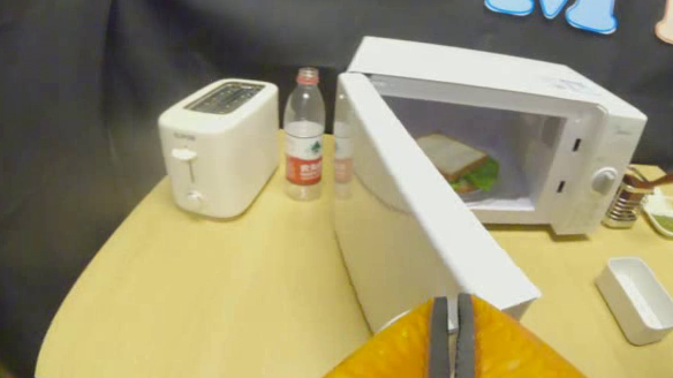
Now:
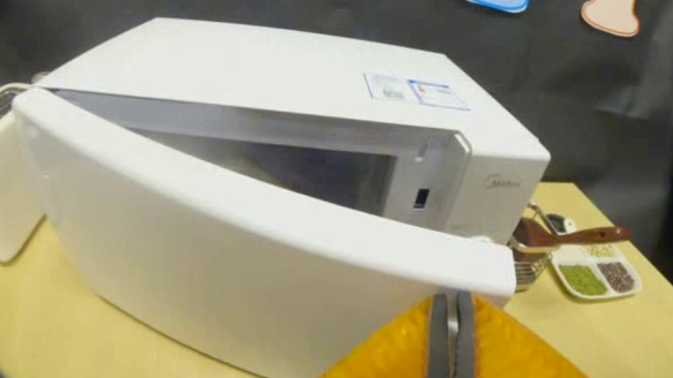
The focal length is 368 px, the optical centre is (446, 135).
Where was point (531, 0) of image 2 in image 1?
[618, 24]
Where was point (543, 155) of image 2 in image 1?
[644, 118]
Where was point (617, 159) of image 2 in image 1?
out of view
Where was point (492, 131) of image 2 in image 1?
[617, 105]
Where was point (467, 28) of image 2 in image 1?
[575, 47]
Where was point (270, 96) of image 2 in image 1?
[500, 83]
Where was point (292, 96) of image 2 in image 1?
[511, 84]
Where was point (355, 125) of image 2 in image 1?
[548, 98]
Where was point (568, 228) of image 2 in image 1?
[656, 192]
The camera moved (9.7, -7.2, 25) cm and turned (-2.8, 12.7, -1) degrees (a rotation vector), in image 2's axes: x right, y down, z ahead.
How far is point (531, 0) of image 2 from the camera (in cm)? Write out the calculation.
In image 1: (618, 24)
Lens distortion: too large to triangulate
Depth ≈ 64.2 cm
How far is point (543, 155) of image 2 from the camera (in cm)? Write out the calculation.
In image 1: (644, 118)
Lens distortion: too large to triangulate
Depth ≈ 30.3 cm
